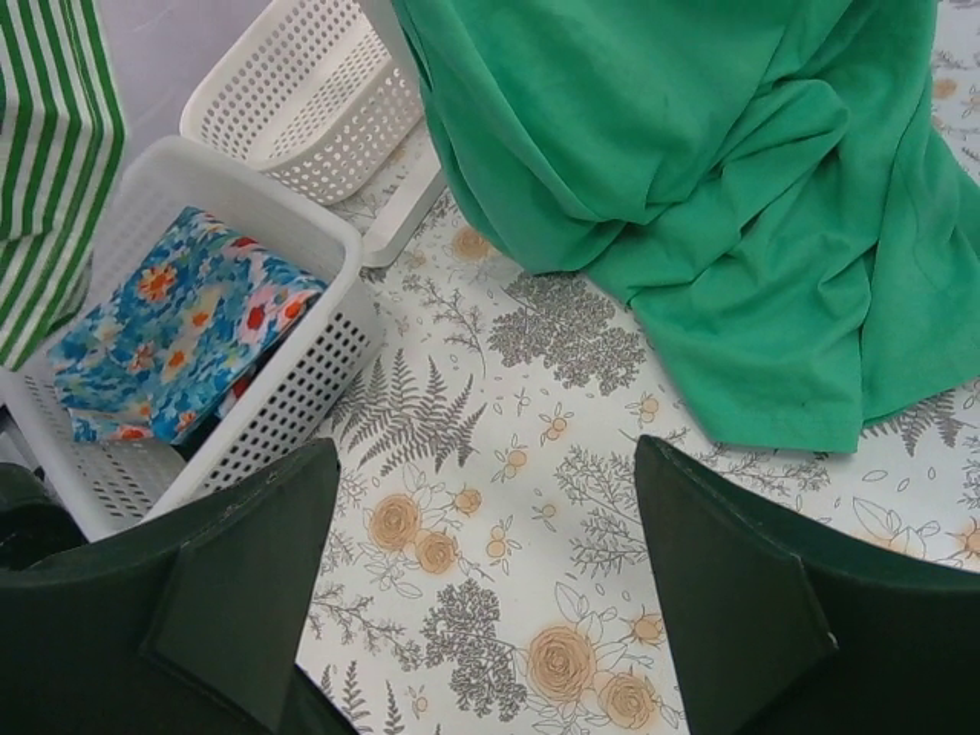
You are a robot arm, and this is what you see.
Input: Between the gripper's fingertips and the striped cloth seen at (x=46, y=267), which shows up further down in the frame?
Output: the gripper's fingertips
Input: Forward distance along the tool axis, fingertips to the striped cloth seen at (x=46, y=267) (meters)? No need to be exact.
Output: 0.18 meters
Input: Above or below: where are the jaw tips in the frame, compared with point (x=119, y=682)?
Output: above
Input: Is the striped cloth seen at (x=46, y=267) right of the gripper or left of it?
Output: left
